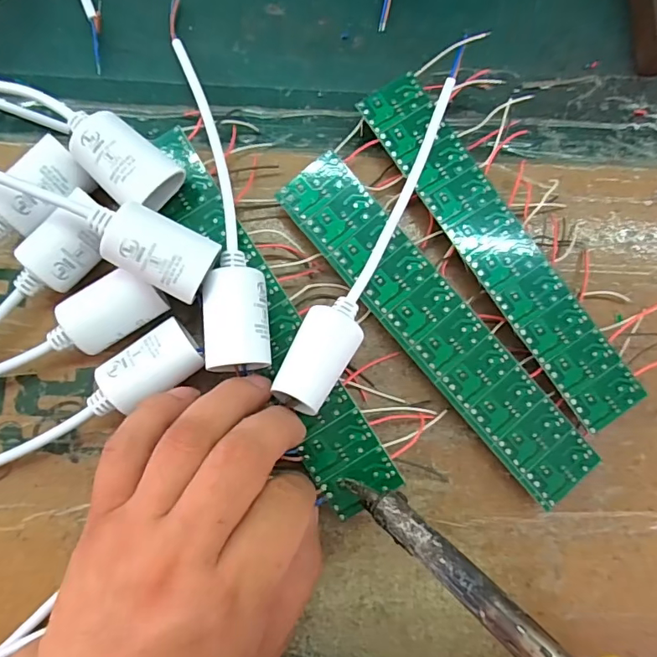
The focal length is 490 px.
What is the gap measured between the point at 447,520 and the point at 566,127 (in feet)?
0.75

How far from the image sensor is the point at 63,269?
224mm

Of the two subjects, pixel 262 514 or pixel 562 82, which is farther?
pixel 562 82

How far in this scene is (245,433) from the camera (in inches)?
7.19

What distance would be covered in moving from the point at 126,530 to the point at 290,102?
22.5 cm

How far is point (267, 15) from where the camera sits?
277 millimetres

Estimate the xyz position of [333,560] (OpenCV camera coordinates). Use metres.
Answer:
(0.002, 0.112, 0.238)

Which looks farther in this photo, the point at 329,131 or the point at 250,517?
the point at 329,131

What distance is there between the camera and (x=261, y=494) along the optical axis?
0.18 m

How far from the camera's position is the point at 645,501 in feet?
0.83

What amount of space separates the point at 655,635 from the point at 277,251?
0.892 ft

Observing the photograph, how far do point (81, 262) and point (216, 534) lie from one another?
141 millimetres

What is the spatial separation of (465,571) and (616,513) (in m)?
0.12

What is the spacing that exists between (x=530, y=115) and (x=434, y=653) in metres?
0.29

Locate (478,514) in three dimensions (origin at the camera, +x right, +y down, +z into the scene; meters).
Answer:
(0.076, 0.094, 0.247)

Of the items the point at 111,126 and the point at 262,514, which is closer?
the point at 262,514

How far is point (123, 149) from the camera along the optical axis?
218 mm

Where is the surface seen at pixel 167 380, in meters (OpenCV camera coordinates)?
(-0.072, 0.023, 0.219)

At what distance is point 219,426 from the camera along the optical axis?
18.8cm

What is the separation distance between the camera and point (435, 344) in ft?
0.79

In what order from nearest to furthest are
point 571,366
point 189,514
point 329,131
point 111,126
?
point 189,514, point 111,126, point 571,366, point 329,131

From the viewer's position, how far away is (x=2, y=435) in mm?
234

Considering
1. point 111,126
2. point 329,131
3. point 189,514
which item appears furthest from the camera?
point 329,131
